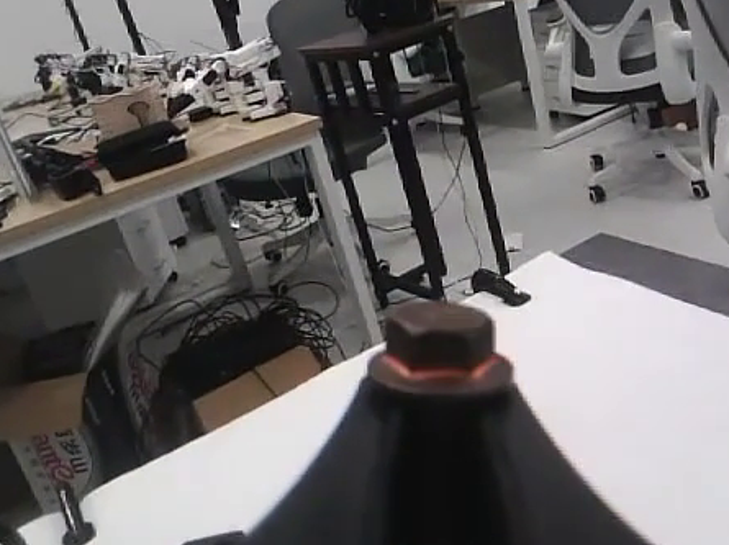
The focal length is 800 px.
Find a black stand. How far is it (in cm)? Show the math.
Position in the image: (393, 108)
Opposite edges: (376, 34), (445, 272)
Size in pixels = sqrt((445 - 376)^2 + (272 - 34)^2) = 248 px
Real size ≈ 70.1 cm
Depth = focal length * real size / size in pixels = 800 * 70.1 / 248 = 226.1 cm
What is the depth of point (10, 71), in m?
3.737
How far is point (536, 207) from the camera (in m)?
3.010
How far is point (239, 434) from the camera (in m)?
0.660
